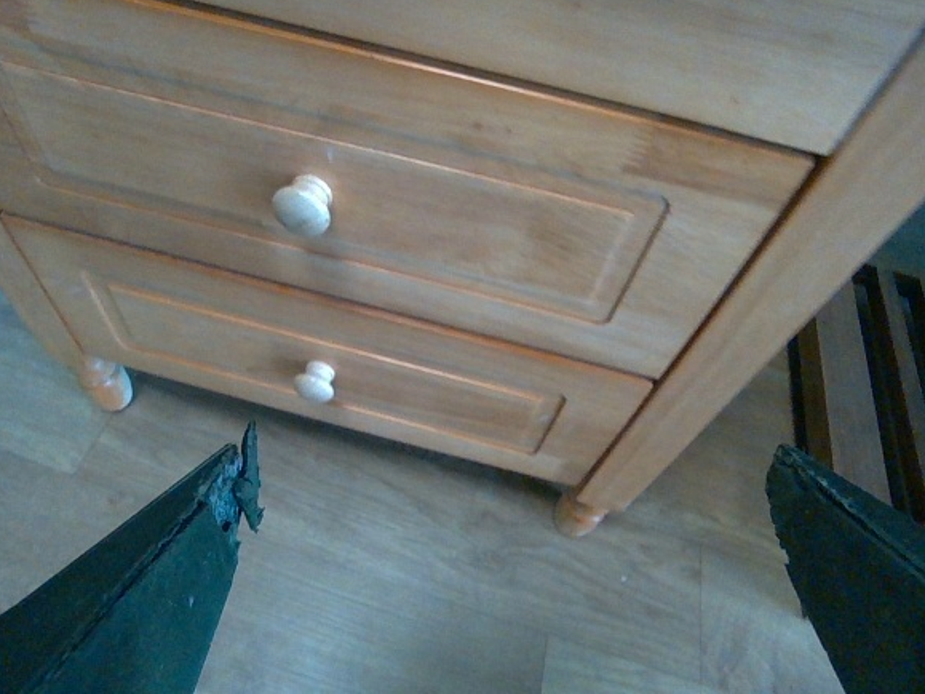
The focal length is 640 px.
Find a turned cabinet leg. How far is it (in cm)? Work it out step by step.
Location: (575, 518)
Endpoints: (556, 505), (593, 527)
Span in the image = √((593 - 556)² + (527 - 505)²) = 43 px
Physical span ≈ 3.3 cm
Depth = focal length · physical span / span in the image = 640 · 3.3 / 43 = 49.1 cm
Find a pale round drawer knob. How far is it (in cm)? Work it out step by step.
Location: (302, 202)
Endpoints: (301, 175), (301, 235)
Span in the image = 235 - 175 = 60 px
Physical span ≈ 2.6 cm
Depth = focal length · physical span / span in the image = 640 · 2.6 / 60 = 27.7 cm
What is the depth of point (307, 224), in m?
0.268
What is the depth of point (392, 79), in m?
0.227
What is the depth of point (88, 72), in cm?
25.7
